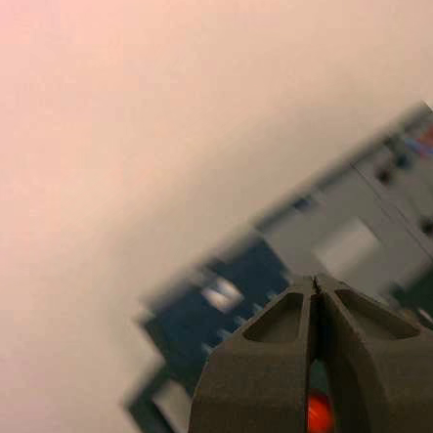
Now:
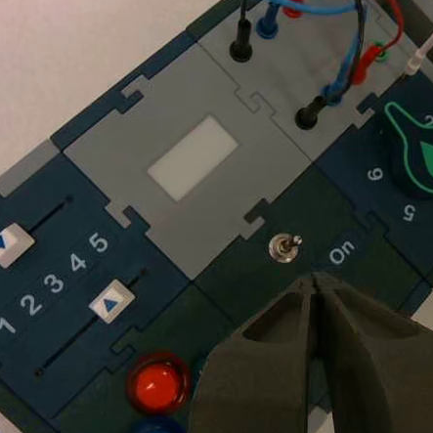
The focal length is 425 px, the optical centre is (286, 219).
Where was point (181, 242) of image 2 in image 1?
hidden
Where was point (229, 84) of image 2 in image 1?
[374, 198]
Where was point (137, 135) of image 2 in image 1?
[309, 227]
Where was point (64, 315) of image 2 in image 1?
hidden
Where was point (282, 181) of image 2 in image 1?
[409, 271]
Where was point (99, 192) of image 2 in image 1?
[281, 264]
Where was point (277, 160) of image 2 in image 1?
[406, 256]
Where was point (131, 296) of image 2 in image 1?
hidden
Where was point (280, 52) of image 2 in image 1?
[411, 178]
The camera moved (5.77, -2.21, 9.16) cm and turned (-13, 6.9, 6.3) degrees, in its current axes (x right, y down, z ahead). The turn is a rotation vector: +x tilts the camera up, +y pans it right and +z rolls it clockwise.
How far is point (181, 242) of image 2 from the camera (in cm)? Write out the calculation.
In image 1: hidden, so can't triangulate
Depth by eye ≈ 23.5 cm
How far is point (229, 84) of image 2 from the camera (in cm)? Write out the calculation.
In image 1: (374, 198)
Lens distortion: small
Corrected for the turn = (374, 198) rotated by (13, -6.9, -6.3) degrees = (316, 93)
Parallax in x = 316 - 229 = 87 px
Pixels from centre = 316 - 286 = 30 px
Depth = (focal length * move right - pixels from centre * move ahead) / parallax = (425 * 5.77 - 30 * 9.16) / 87 = (2452.25 - 274.8) / 87 = 2177.45 / 87 = 25.0 cm
